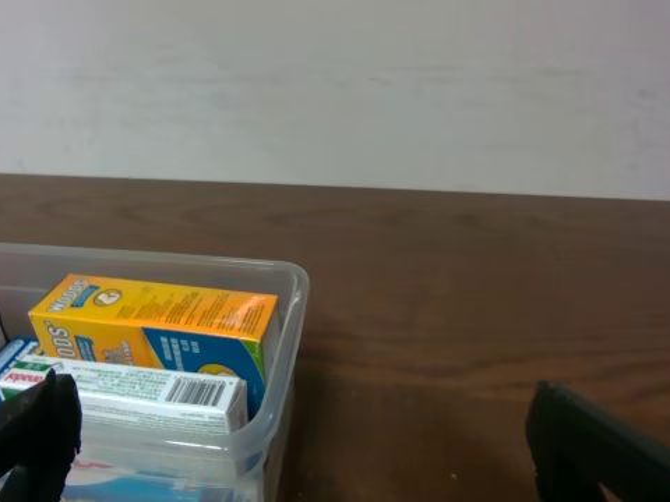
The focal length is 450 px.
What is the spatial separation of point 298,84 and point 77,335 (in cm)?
40.5

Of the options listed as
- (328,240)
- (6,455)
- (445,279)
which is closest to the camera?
(6,455)

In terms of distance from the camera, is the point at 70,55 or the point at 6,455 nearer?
the point at 6,455

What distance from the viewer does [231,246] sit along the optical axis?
0.476m

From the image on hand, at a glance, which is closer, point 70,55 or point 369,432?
point 369,432

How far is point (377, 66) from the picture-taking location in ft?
1.732

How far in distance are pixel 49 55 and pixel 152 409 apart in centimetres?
56.4

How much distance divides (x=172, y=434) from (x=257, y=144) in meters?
0.456

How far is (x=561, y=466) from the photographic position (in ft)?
0.287

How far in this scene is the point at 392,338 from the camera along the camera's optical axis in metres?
0.363

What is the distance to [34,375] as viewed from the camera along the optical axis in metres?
0.211

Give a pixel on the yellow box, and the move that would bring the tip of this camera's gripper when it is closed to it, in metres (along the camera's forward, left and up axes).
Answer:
(152,328), offset (0.140, 0.090, -0.007)

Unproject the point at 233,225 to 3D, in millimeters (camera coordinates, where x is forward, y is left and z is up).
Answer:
(516, 117, 30)

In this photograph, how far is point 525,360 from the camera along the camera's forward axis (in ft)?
1.128

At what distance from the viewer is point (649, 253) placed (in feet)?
1.565

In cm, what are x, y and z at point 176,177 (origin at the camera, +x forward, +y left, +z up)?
(62.6, 22.5, 10.4)

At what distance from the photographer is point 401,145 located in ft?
1.879

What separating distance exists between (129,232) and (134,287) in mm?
269
